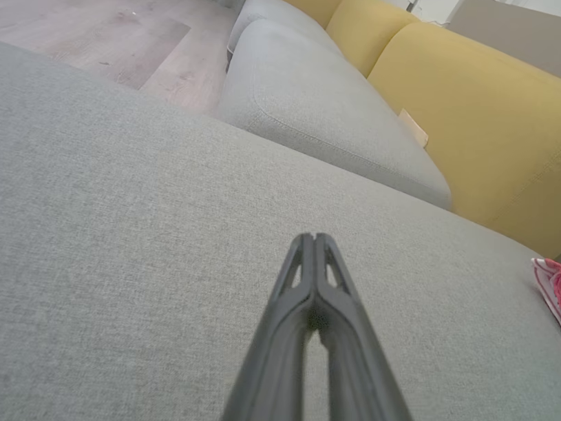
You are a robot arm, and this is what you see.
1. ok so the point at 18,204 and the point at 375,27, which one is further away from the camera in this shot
I'd go with the point at 375,27.
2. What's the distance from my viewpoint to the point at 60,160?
Estimated at 25.2 centimeters.
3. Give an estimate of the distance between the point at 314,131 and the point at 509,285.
I'd say 43.0 centimeters.
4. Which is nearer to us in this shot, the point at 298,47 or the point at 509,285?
The point at 509,285 is nearer.
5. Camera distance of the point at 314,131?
66.7 centimeters or so.
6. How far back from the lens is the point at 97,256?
It's about 20.5 centimeters away.
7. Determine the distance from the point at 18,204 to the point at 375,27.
~184.0 centimeters
